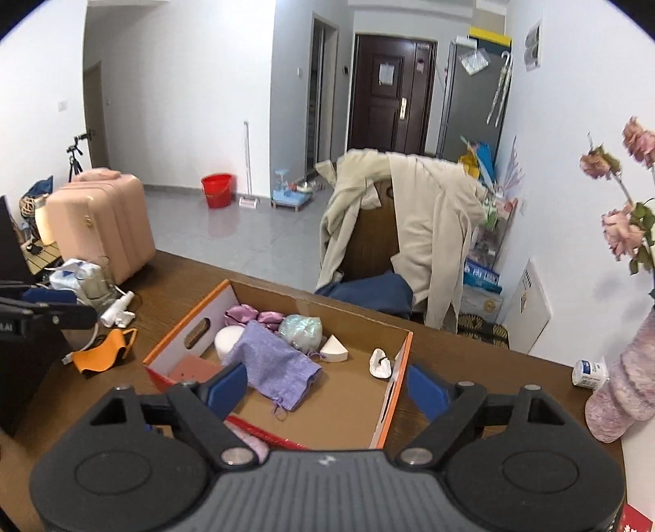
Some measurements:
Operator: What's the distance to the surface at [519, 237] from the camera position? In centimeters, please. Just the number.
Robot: 134.3
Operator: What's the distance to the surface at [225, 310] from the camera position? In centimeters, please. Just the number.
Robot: 50.6
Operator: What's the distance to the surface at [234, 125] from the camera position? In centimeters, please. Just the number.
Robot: 239.6
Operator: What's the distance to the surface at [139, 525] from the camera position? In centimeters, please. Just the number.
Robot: 3.2
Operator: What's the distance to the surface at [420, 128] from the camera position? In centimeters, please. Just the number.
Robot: 369.4
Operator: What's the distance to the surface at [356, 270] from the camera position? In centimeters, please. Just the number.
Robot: 107.5
